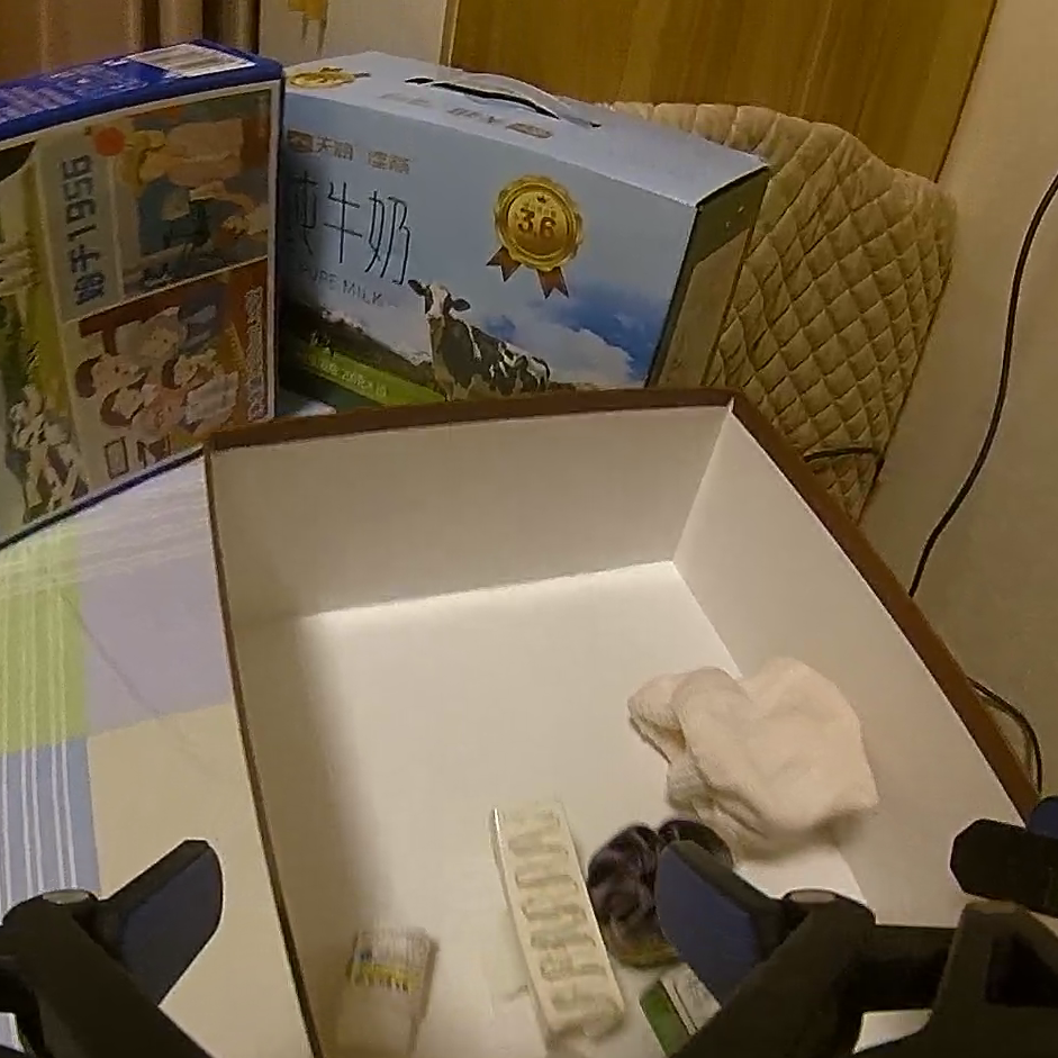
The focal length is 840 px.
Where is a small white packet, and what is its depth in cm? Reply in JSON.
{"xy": [390, 967], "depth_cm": 27.5}
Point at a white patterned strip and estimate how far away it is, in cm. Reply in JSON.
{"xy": [564, 928], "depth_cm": 27.4}
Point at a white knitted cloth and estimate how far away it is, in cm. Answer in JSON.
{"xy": [756, 753], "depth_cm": 31.0}
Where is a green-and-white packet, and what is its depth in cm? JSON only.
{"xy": [677, 1001], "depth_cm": 27.2}
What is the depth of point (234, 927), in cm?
30.6
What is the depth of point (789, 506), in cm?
34.8
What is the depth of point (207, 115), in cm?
32.0
